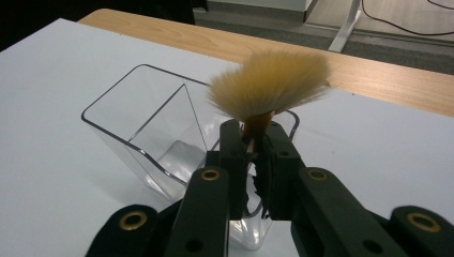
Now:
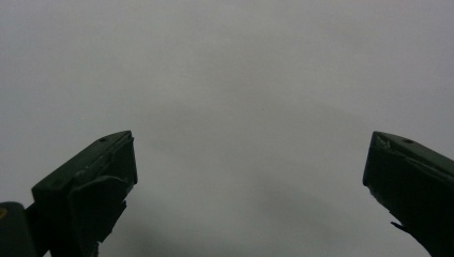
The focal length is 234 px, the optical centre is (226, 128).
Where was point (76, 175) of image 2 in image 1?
on the gripper
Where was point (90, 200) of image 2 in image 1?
on the gripper
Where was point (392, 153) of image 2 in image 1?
on the gripper
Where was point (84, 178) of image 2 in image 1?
on the gripper
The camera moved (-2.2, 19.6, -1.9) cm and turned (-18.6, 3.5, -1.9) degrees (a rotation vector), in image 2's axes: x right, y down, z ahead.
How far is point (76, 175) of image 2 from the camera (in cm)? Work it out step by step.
In image 1: it moves with the camera, so can't triangulate
Estimated depth ≈ 6.1 cm
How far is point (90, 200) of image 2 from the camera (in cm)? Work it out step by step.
In image 1: it moves with the camera, so can't triangulate
Estimated depth ≈ 6.3 cm
